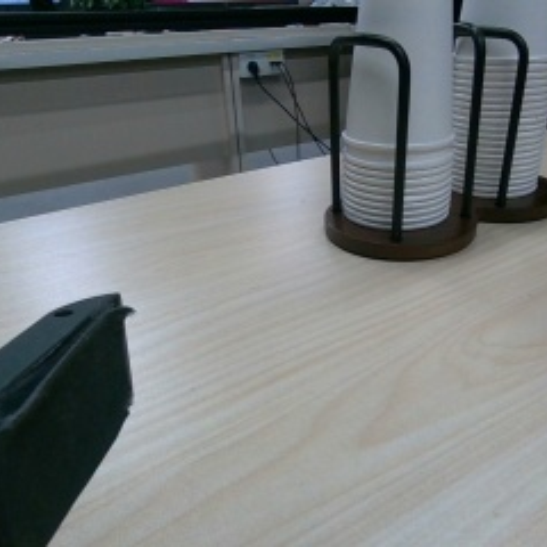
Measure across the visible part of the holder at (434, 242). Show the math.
True size ≈ 12.4 cm
Edge pixels: (401, 44), (401, 260)
Size in pixels = 260 − 44 = 216 px
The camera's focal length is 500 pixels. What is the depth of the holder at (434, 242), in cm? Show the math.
Depth = focal length × true size / size in pixels = 500 × 12.4 / 216 = 28.7 cm
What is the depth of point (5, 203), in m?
1.459
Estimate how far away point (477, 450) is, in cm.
18.2
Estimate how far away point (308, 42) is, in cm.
170.3
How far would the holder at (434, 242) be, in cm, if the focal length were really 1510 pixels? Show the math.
Depth = focal length × true size / size in pixels = 1510 × 12.4 / 216 = 86.7 cm
